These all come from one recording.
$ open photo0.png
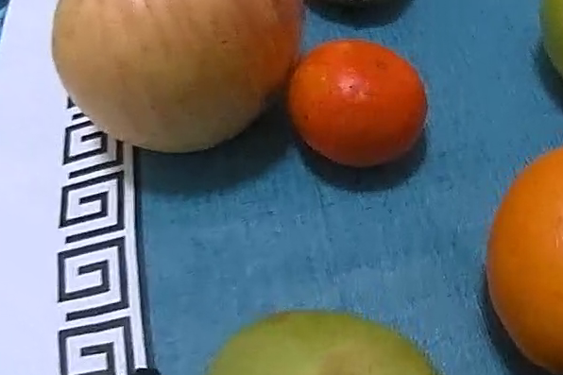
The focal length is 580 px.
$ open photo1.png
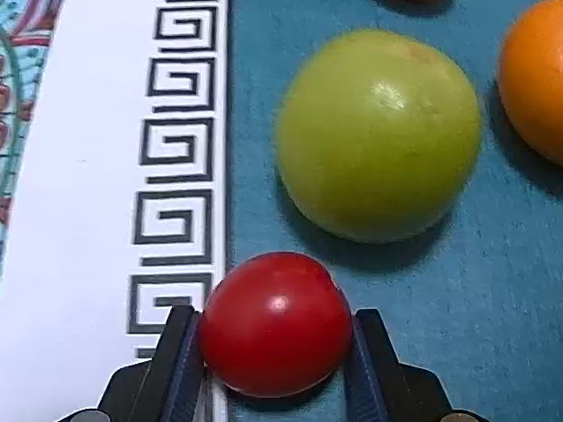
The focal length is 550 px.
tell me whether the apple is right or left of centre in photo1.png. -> Right.
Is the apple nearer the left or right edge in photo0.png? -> Left.
